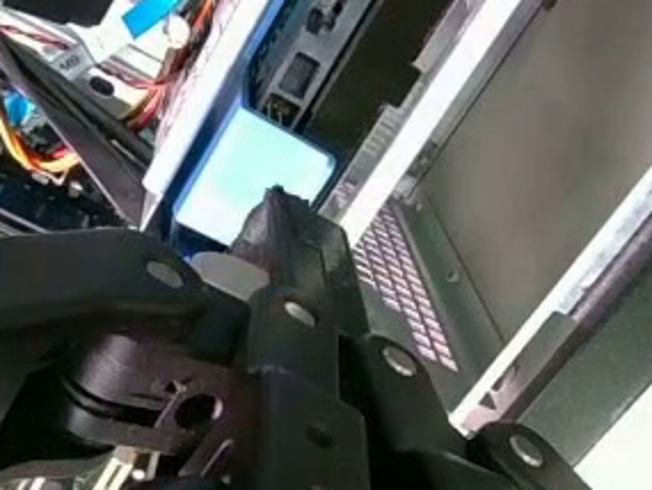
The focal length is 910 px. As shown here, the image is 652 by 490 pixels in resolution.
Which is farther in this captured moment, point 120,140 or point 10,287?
point 120,140

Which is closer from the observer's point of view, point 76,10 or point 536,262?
point 76,10

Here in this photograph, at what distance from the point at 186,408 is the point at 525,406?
93mm

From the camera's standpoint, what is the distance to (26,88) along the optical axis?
0.826ft

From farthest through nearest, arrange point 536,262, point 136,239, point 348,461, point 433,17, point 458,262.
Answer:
point 458,262
point 536,262
point 433,17
point 136,239
point 348,461

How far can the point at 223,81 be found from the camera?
0.588 feet

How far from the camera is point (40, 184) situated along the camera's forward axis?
0.311 metres

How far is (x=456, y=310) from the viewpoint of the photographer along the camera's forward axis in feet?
0.860

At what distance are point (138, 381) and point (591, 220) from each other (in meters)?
0.149

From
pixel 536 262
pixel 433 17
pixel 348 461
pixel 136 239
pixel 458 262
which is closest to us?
pixel 348 461

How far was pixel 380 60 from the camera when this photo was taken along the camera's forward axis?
17.5 cm

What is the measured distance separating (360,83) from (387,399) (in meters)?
0.077

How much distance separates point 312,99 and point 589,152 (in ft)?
0.316

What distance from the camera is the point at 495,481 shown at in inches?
3.99

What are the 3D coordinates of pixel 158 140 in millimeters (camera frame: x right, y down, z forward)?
(-43, -27, 234)

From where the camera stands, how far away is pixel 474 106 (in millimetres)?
332

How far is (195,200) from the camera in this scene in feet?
0.587

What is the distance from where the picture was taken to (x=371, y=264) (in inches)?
10.49

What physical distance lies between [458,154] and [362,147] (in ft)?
0.486

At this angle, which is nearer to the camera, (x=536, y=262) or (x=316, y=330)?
(x=316, y=330)

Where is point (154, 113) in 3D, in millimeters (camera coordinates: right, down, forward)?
(-49, -37, 259)

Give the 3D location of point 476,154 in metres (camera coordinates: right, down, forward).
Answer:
(0.049, -0.029, 0.309)

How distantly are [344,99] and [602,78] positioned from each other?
4.12 inches
